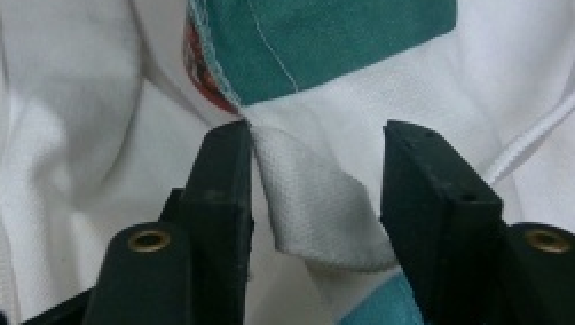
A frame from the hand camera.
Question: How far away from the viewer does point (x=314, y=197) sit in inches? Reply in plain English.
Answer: Roughly 4.4 in from the viewpoint.

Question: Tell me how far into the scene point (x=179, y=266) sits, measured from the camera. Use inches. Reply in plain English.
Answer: Its depth is about 2.5 in.

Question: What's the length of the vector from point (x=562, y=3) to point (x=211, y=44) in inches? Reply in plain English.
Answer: About 5.8 in.

